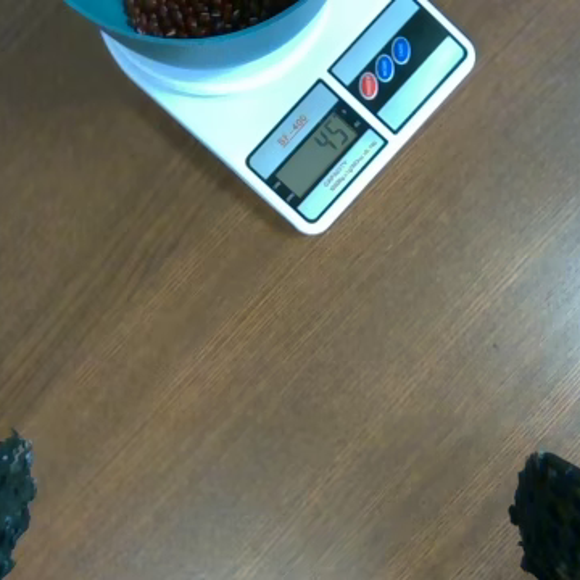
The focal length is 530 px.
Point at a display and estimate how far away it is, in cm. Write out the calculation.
Pixel: (334, 137)
Endpoints: (288, 185), (346, 123)
Size in pixels = √((346 − 288)² + (185 − 123)²) = 85 px
Actual size ≈ 5.1 cm
Distance from the camera = focal length × actual size ÷ size in pixels = 530 × 5.1 ÷ 85 = 31.8 cm
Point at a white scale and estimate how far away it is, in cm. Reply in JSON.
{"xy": [305, 115], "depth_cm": 30.9}
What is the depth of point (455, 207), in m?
0.323
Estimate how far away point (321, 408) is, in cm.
31.9
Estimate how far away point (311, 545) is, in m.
0.314
